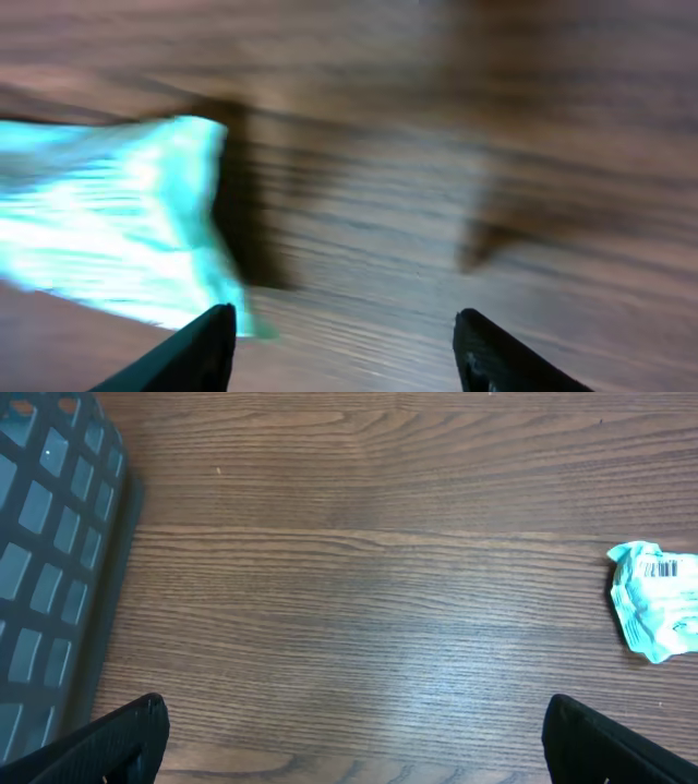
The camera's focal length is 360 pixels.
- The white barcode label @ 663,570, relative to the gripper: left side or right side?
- Right.
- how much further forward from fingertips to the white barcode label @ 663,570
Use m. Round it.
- 0.14 meters.
